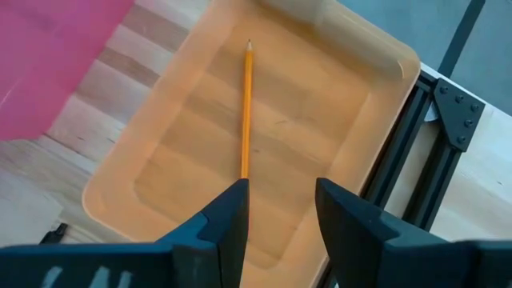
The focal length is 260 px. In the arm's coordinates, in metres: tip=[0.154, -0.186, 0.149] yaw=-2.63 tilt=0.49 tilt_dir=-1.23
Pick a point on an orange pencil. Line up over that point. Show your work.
Orange pencil: pixel (246, 108)
Spot straight below the gripper: (257, 181)
Error right in the image ~ -0.012 m
Error up in the image ~ 0.076 m
Image right, in the arm's axes = (cos(yaw), sin(yaw)) = (cos(-2.63), sin(-2.63)) = (-0.872, -0.490)
Image up, in the arm's axes = (-sin(yaw), cos(yaw)) = (0.490, -0.872)
Move = error right * image right + error up * image up = -0.012 * (-0.872, -0.490) + 0.076 * (0.490, -0.872) = (0.048, -0.060) m
New position = tip + move = (0.154, -0.186) + (0.048, -0.060) = (0.202, -0.246) m
Distance to move = sqrt(0.048**2 + (-0.060)**2) = 0.077 m
Lined up already (within 0.02 m)? 0.077 >= 0.02, so no
